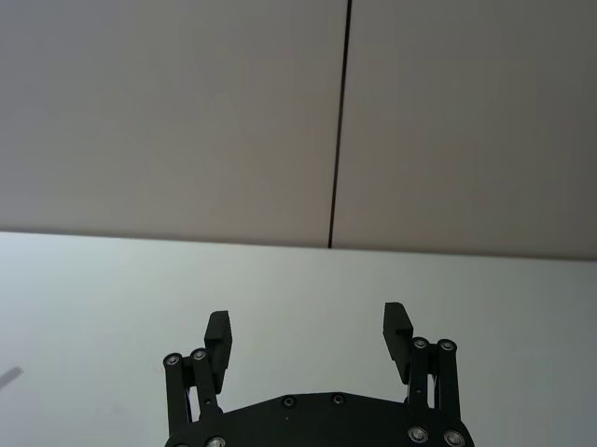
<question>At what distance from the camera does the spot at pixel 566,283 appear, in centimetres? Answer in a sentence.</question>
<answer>The estimated depth of the spot at pixel 566,283 from the camera is 41.8 centimetres.</answer>
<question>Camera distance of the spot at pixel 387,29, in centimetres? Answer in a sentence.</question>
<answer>From the lens, the spot at pixel 387,29 is about 31.5 centimetres away.</answer>
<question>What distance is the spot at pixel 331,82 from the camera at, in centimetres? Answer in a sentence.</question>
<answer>The spot at pixel 331,82 has a depth from the camera of 34.5 centimetres.</answer>
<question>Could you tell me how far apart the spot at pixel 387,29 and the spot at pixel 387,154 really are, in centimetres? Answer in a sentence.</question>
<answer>From the spot at pixel 387,29 to the spot at pixel 387,154 it is 11.9 centimetres.</answer>
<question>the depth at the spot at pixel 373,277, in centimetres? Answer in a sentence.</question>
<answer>From the viewpoint of this photo, the spot at pixel 373,277 is 42.1 centimetres away.</answer>
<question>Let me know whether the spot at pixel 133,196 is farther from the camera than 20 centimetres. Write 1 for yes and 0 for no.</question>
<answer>1</answer>
